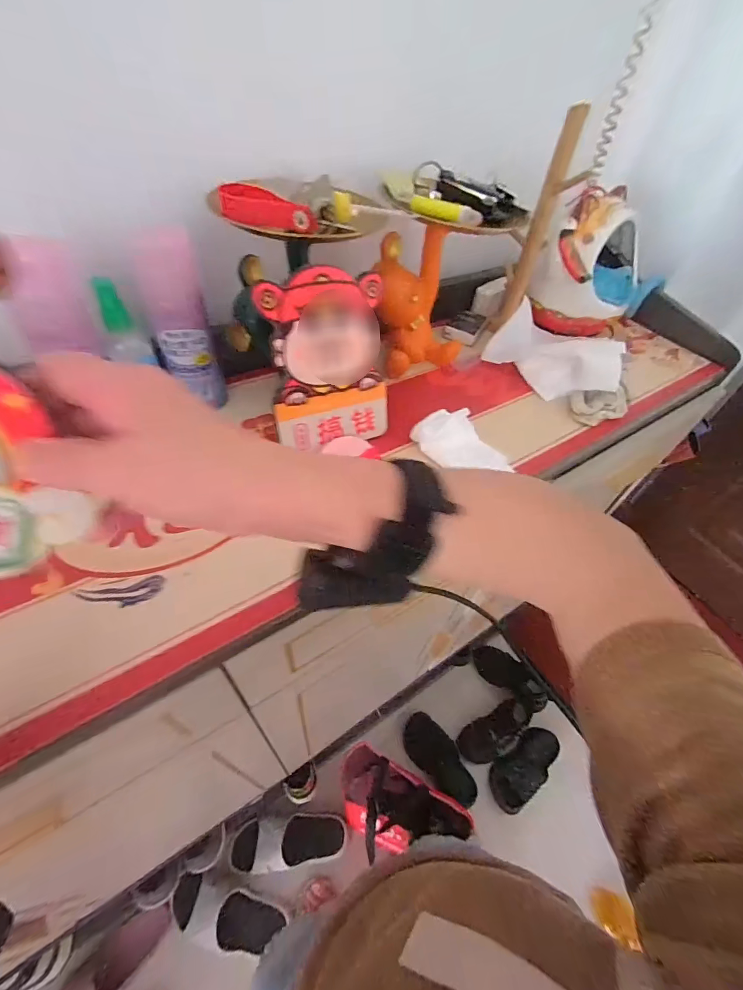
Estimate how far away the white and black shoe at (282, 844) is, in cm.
96.6
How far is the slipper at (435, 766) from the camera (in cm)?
111.2
